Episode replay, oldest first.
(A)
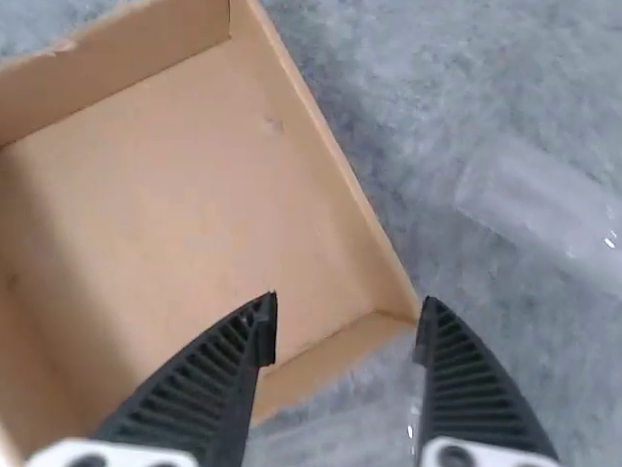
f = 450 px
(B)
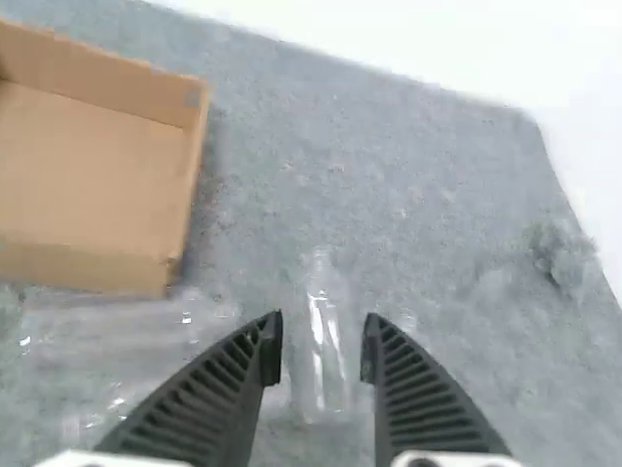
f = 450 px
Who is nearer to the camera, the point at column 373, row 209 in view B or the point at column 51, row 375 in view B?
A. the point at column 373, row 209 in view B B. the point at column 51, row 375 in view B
B.
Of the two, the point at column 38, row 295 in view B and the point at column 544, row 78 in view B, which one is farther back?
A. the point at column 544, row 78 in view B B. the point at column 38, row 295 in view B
A.
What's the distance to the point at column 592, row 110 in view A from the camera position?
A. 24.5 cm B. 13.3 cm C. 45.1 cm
A.
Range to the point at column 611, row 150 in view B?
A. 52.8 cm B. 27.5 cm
A.
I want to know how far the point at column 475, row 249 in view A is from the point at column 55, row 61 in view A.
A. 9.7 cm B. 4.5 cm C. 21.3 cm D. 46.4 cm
C.
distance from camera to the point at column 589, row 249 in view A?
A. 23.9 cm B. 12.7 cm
A.
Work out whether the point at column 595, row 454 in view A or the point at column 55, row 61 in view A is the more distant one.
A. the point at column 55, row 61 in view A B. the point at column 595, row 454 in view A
B.
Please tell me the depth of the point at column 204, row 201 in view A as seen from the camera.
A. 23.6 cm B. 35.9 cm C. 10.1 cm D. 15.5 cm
A.
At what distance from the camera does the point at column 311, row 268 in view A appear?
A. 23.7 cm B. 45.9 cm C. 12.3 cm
A.
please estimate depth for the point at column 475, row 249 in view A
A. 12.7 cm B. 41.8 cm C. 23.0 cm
C.
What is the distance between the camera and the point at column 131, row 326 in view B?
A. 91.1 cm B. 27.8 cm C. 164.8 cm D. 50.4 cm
B.
